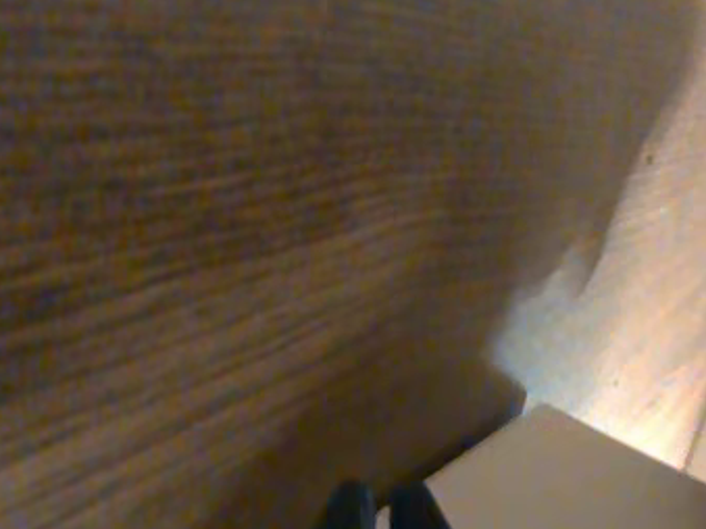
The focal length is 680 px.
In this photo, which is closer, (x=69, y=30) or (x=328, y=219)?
(x=69, y=30)

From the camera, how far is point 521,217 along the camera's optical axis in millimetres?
204

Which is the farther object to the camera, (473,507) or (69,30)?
(473,507)

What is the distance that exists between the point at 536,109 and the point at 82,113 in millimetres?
133

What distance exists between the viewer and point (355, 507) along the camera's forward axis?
3.27 inches

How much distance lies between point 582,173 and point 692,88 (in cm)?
11.5

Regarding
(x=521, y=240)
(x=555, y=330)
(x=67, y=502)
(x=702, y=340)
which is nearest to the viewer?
(x=67, y=502)

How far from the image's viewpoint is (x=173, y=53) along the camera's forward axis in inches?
3.84

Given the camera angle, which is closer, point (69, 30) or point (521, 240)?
point (69, 30)

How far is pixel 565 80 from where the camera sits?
0.646 ft

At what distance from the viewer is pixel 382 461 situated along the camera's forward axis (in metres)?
0.184

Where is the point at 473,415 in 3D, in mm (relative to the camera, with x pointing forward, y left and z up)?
(224, -41, -51)

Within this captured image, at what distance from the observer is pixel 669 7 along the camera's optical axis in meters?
0.246

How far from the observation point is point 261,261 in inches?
4.87

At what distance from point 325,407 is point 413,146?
0.203 ft

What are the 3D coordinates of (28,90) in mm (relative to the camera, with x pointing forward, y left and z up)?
(84, 39, 21)

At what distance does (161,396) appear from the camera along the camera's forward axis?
0.381 ft

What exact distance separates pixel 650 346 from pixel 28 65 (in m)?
0.405

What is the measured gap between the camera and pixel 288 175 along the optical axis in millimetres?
122

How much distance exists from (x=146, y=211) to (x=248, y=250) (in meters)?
0.023

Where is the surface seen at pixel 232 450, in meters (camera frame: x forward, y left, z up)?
(0.135, 0.024, -0.037)

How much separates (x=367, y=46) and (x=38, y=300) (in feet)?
0.238

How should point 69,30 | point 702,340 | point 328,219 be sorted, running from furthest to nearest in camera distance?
point 702,340
point 328,219
point 69,30
